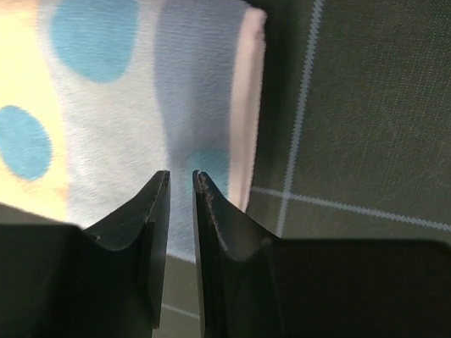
the pastel towel @ [55, 97] distance (gripper tips): 8.0 centimeters
